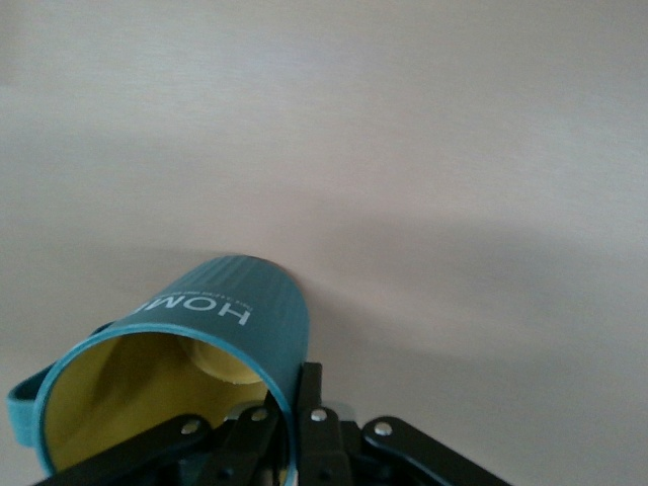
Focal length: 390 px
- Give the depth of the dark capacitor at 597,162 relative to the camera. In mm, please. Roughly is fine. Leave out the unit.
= No dark capacitor visible.
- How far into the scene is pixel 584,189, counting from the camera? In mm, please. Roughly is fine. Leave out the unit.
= 187
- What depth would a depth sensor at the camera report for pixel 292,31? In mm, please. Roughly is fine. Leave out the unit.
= 179
